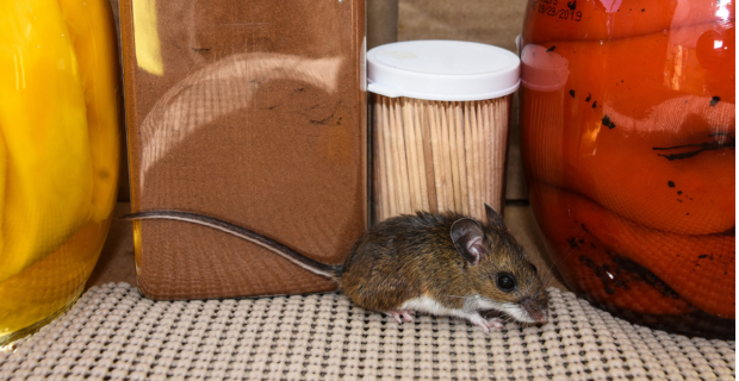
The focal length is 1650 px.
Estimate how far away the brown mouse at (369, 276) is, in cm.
50.2
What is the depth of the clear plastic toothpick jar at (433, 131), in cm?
50.9
